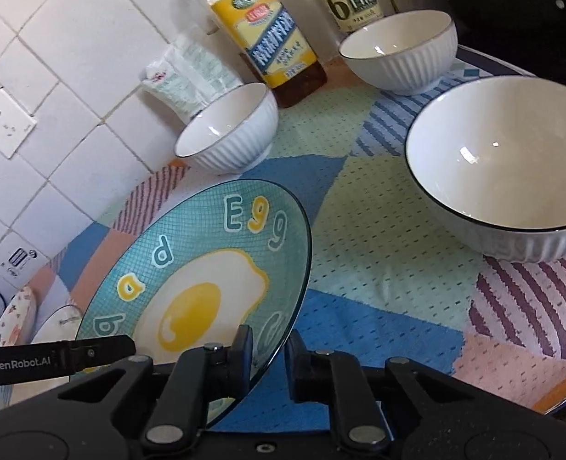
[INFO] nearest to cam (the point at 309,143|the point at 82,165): the point at 309,143
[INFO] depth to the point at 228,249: 8.7 in
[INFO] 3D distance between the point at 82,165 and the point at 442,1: 24.4 in
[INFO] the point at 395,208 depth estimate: 8.8 in
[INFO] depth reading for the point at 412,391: 2.7 in
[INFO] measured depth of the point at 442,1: 15.6 in
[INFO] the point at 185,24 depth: 15.1 in
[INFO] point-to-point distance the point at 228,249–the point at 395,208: 4.5 in
